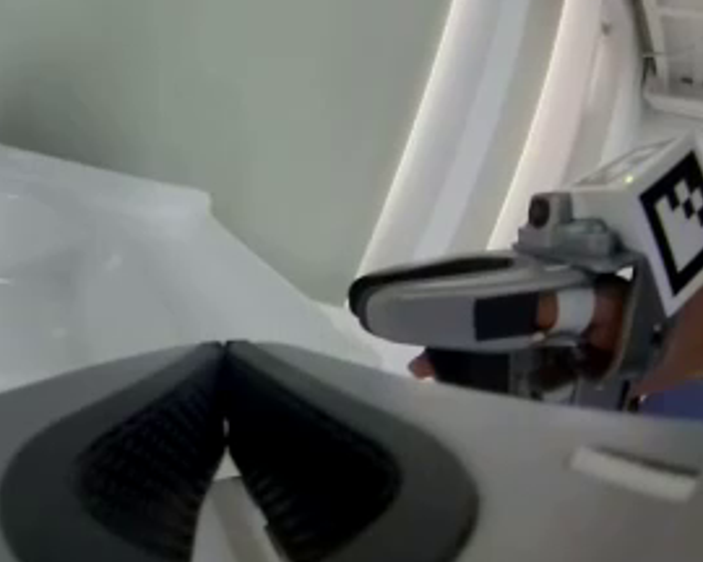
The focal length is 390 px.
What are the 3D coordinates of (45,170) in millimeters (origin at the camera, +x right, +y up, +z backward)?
(-489, 157, -489)

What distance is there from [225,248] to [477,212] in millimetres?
1542

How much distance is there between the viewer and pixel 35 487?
44 millimetres

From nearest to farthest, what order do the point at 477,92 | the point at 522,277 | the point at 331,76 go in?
the point at 522,277 < the point at 331,76 < the point at 477,92

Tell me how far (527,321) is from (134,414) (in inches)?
7.08

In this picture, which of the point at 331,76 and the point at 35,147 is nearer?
the point at 35,147

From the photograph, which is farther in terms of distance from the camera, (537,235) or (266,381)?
(537,235)

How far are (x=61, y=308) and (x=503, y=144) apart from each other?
1917mm

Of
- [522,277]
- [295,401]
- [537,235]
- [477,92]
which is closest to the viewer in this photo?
[295,401]

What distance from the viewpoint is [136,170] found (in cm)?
72.3

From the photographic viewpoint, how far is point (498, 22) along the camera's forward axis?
46.28 inches

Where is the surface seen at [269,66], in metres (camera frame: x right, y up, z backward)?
(-0.171, 0.502, -0.821)

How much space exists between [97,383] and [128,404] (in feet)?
0.04

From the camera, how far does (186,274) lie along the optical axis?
0.54 metres

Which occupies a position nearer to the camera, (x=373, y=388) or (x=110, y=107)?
(x=373, y=388)

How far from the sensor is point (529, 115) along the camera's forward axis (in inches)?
77.06

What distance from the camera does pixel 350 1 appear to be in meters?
0.89

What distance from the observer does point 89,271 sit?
0.50 meters

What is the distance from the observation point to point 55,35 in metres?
0.47

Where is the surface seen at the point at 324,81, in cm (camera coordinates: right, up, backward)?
(-4.9, 52.0, -96.1)

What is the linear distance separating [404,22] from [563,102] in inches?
53.31

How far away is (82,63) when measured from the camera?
53.1 centimetres

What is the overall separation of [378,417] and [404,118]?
1329 millimetres
